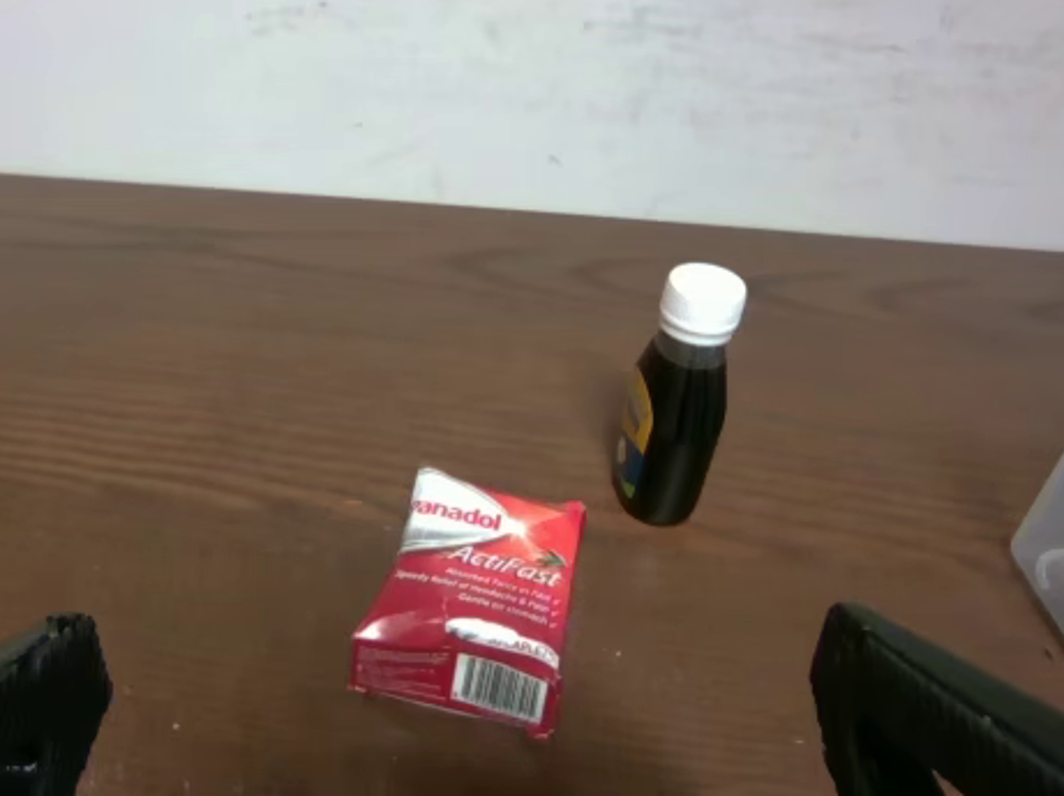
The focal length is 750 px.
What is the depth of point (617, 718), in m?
0.259
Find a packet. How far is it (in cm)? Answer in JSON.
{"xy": [460, 635], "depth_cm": 24.2}
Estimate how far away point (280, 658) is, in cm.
27.3
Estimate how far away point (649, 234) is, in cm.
58.1
